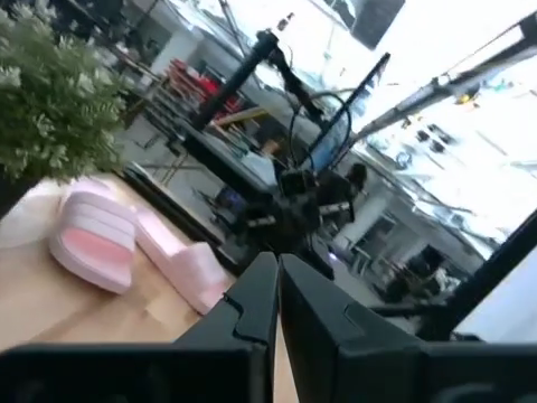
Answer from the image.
> Of the gripper's right or left sides in the wrist camera view, which one has the pink slide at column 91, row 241? Answer in JSON.
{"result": "left"}
> Which answer, right or left, is the mistaken side of the gripper where the plant sits in the camera view? Answer in JSON.
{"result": "right"}
> Does hugging the left side of the frame give less or more clearance from the pink slide than hugging the right side? Answer in JSON.
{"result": "less"}
> Pushing the plant rightward: does that bring it nearer the image centre? Answer in JSON.
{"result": "yes"}
